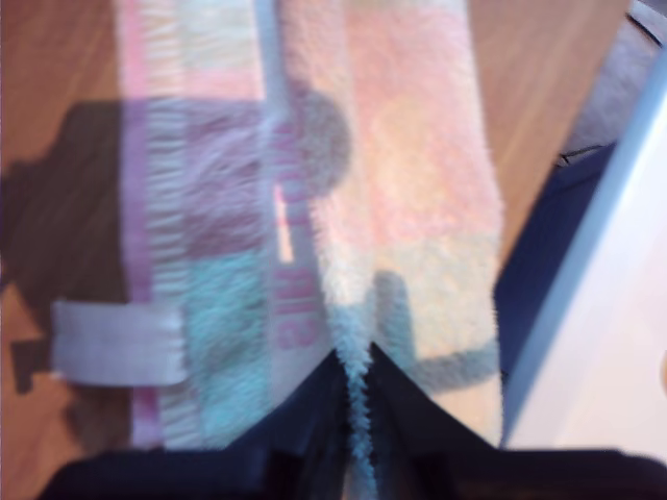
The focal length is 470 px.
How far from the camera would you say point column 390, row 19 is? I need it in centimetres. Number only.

18.6

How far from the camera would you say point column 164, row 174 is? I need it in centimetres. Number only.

18.3

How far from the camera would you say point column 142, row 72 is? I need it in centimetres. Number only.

18.3

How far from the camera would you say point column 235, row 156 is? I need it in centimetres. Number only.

18.5

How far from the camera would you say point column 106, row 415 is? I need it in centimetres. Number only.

17.8

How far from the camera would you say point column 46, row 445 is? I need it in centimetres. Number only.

17.5

